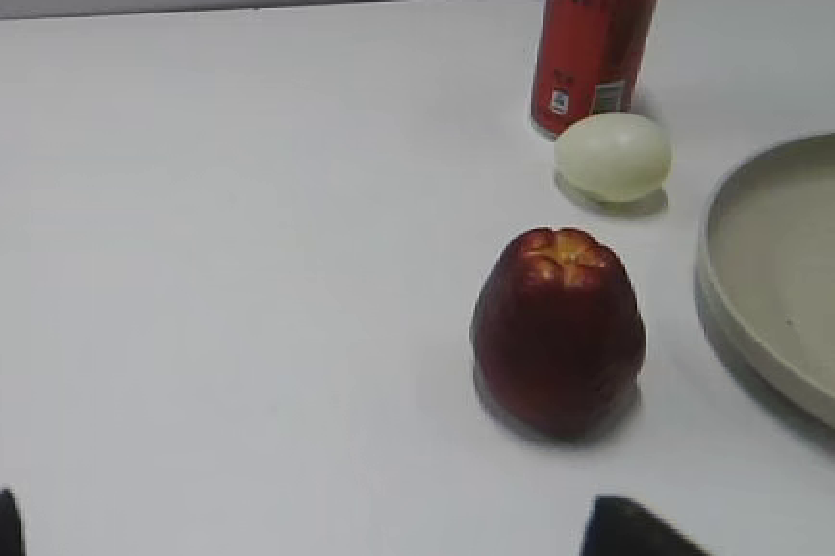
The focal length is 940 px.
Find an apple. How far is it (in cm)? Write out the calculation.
Position in the image: (558, 329)
Opposite edges: (473, 312), (645, 355)
Apparent size = √((645 - 473)² + (355 - 312)²) = 177 px
True size ≈ 7.2 cm
Depth = focal length × true size / apparent size = 940 × 7.2 / 177 = 38.2 cm
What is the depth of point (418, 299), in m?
0.48
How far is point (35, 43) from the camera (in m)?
0.68
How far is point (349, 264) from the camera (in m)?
0.50
